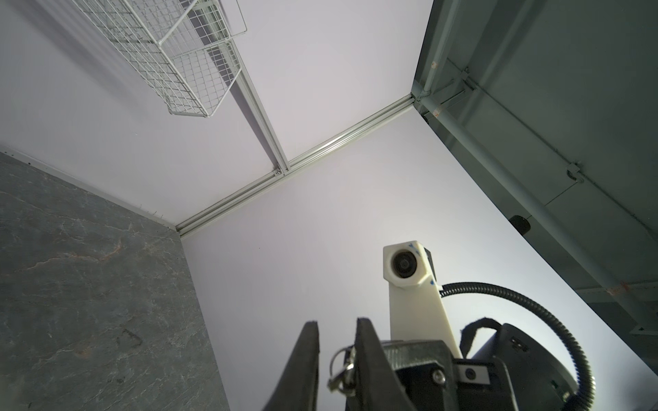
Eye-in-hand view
### Quick one: depth of the spot at pixel (424, 221)? Measure in m.
About 0.751 m.

### What's the length of the vector from the spot at pixel (134, 277) to the spot at pixel (425, 159)? Measure in m.
Best guess: 0.872 m.

### The spot at pixel (537, 343) nearer to the lens than the spot at pixel (384, 137)?
yes

### Distance, the spot at pixel (424, 221) to the spot at pixel (537, 343)? Measure in m.
About 0.585 m, straight-line.

### How far apart are the spot at pixel (427, 234) and the spot at pixel (149, 243) in real space, point to point? Measure in m.
Somewhere around 0.769 m.

